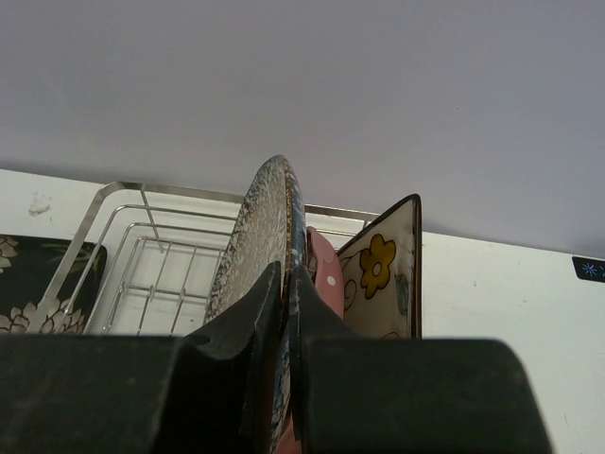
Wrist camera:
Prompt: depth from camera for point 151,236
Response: 46.9 cm

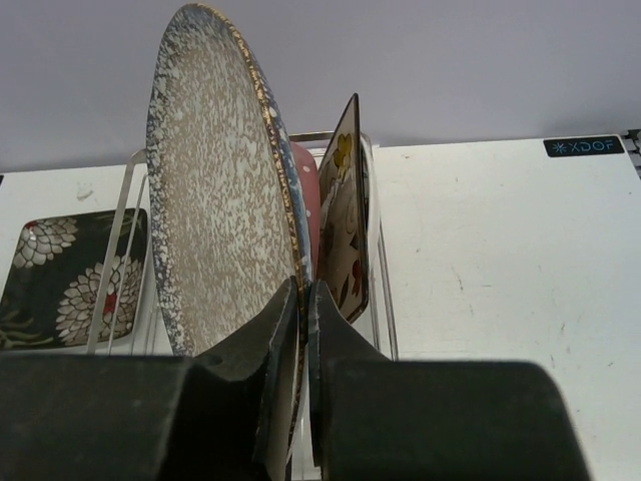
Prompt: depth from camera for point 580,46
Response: 46.5 cm

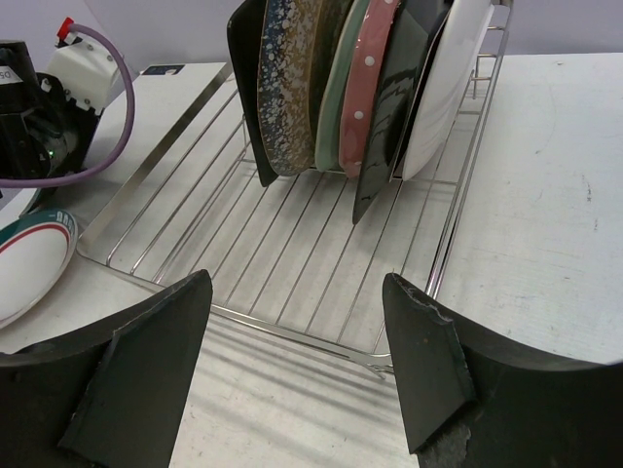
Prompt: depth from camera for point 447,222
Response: 35.6 cm

